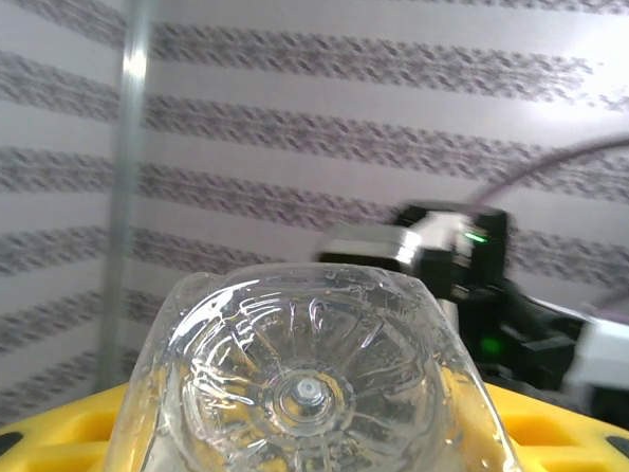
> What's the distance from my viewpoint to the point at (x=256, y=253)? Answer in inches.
31.3 inches
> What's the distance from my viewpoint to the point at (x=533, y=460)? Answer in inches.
2.4 inches
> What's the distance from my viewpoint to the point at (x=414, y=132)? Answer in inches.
27.6 inches
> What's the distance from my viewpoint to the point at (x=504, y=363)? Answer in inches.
10.6 inches
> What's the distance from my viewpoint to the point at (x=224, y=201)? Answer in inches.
31.4 inches
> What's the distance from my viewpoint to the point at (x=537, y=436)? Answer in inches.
2.8 inches
